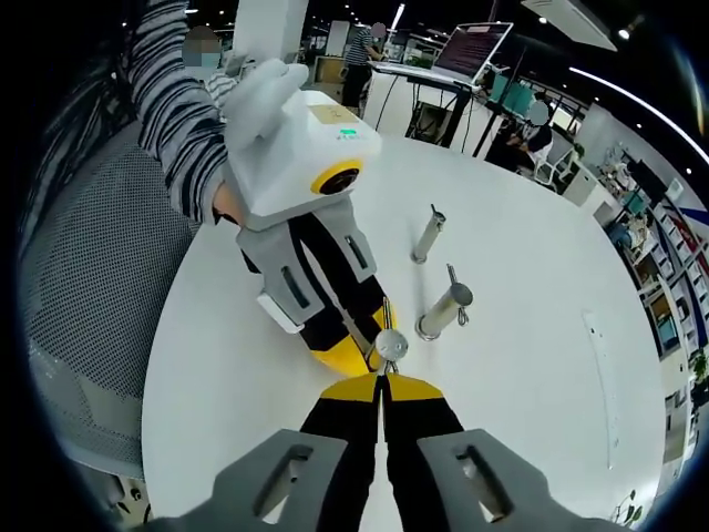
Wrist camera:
Input: Please report the distance between the lens and the spot at column 483, row 423.
A) 8 cm
B) 16 cm
Output: B
Input: Quick one: depth of the spot at column 390, row 206?
A) 31 cm
B) 65 cm
C) 138 cm
D) 293 cm
Output: A
Input: i need the depth for the spot at column 554, row 233
A) 22 cm
B) 39 cm
Output: B
